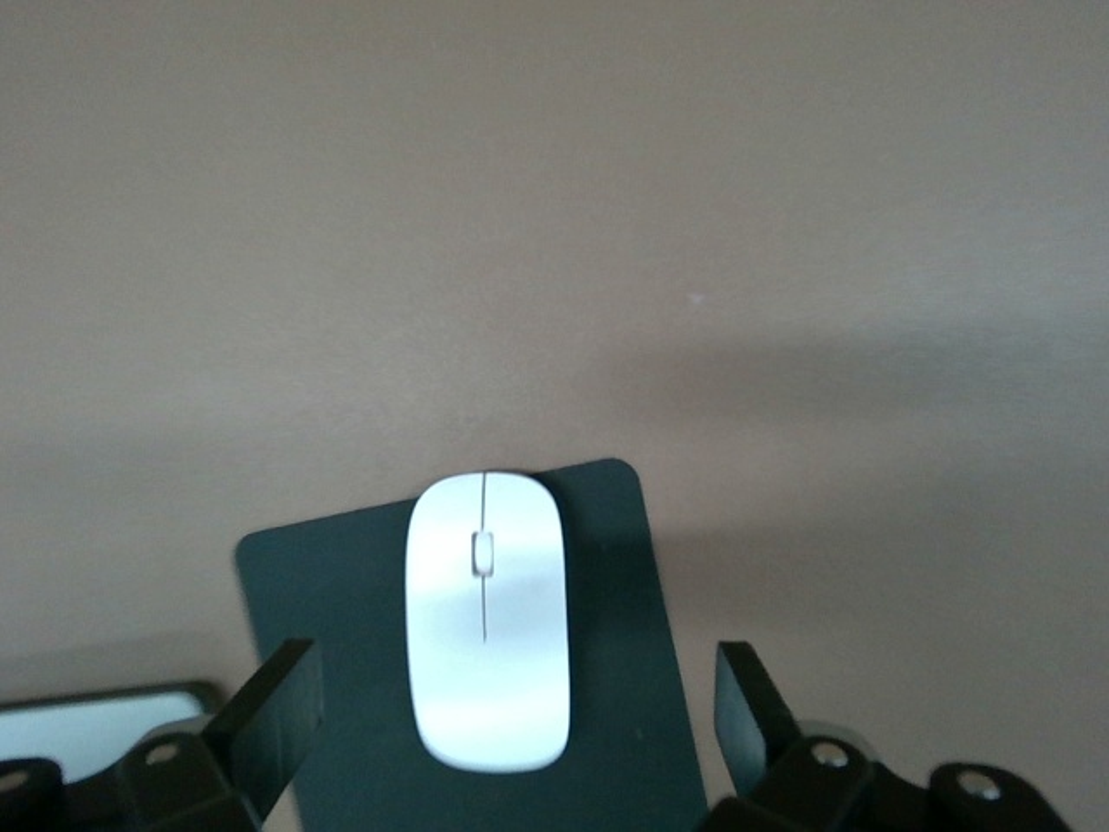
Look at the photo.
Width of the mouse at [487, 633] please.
5.6 cm
